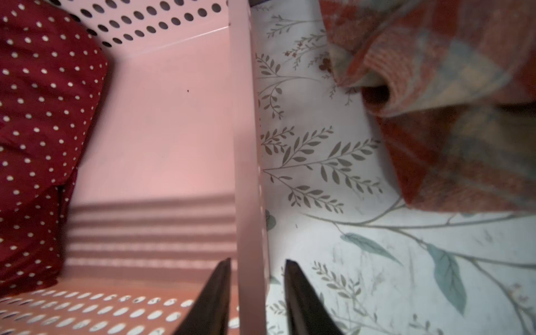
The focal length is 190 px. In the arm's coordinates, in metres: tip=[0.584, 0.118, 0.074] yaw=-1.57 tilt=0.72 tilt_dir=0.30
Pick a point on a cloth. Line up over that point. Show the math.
Cloth: at (440, 60)
Going straight down, the gripper lands at: (262, 272)
Error right in the image ≈ 0.081 m
Error up in the image ≈ 0.087 m
Image right, in the arm's axes = (cos(yaw), sin(yaw)) = (cos(-1.57), sin(-1.57)) = (0.001, -1.000)
Image up, in the arm's axes = (-sin(yaw), cos(yaw)) = (1.000, 0.001)
Move = error right · image right + error up · image up = 0.081 · (0.001, -1.000) + 0.087 · (1.000, 0.001) = (0.087, -0.081) m
New position = tip + move = (0.584, 0.118) + (0.087, -0.081) = (0.671, 0.037) m
Length of the move = √(0.087² + (-0.081)²) = 0.119 m
Already lined up (within 0.02 m)? 0.119 ≥ 0.02, so no
